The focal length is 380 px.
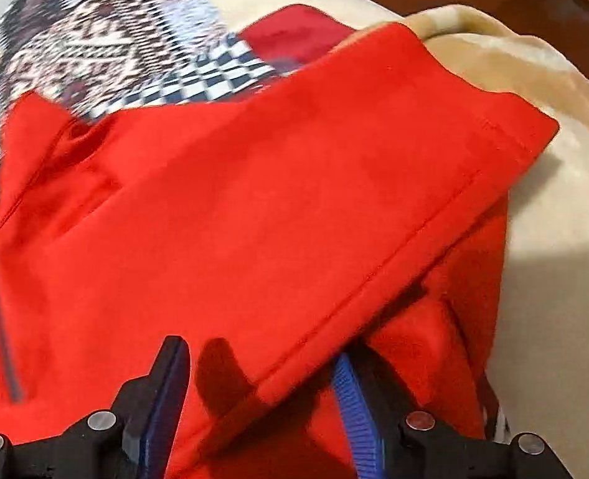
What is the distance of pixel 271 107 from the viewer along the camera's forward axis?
6.22 inches

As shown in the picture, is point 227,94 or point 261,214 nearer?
point 261,214

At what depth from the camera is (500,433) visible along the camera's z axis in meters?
0.096

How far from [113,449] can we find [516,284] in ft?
0.402

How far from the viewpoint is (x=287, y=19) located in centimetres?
27.0

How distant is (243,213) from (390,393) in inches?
3.44

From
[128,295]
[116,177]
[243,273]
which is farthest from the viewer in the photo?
[116,177]

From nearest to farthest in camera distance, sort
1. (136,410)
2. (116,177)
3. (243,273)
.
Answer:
(136,410)
(243,273)
(116,177)

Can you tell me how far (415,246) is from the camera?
0.109 m

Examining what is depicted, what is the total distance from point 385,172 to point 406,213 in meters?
0.019

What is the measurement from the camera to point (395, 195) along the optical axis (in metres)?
0.120

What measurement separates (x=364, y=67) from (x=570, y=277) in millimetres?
113

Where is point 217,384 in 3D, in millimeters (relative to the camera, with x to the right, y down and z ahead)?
(-25, 48, 118)

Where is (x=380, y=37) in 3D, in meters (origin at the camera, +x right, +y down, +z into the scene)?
(0.040, -0.089, 0.149)

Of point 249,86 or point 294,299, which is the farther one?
point 249,86

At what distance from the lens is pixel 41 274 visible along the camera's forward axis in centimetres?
20.8

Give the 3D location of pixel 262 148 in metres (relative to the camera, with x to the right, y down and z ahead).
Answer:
(-0.013, -0.037, 0.154)

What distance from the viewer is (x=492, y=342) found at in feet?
0.345

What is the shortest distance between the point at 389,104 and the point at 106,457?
0.146m

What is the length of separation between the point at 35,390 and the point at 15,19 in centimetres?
59.1

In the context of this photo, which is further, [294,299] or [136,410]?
[294,299]

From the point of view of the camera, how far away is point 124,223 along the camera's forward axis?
17.1 centimetres

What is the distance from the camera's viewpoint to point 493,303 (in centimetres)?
10.6
